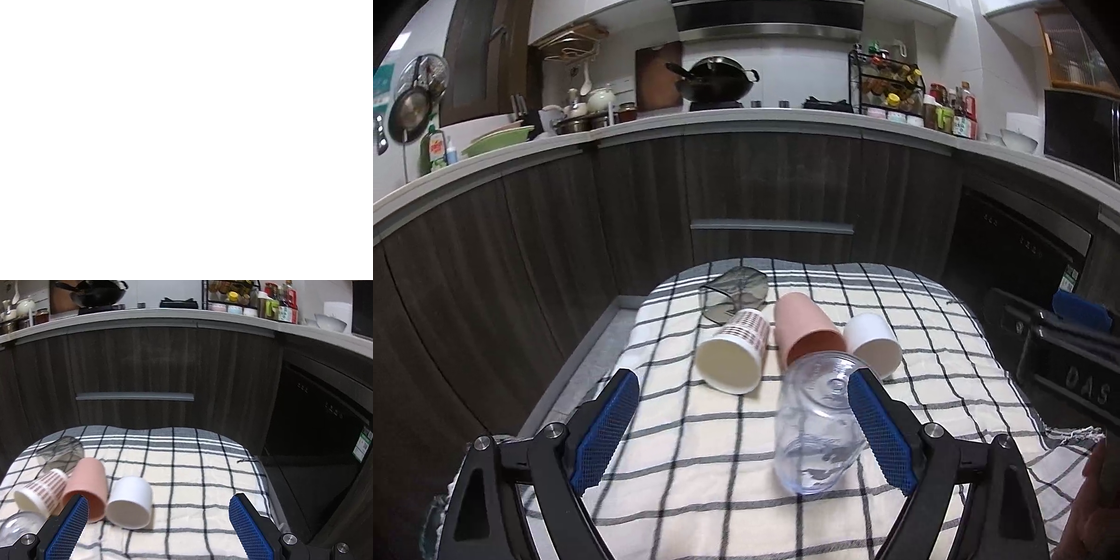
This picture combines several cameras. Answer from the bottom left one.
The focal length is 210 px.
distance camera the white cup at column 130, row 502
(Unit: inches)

Looks like 10.9 in.

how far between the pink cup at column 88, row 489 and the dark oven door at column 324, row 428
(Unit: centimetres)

About 69.3 cm apart.

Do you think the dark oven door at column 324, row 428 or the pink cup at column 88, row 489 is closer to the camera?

The pink cup is closest.

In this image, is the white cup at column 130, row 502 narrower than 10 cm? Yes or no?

Yes.

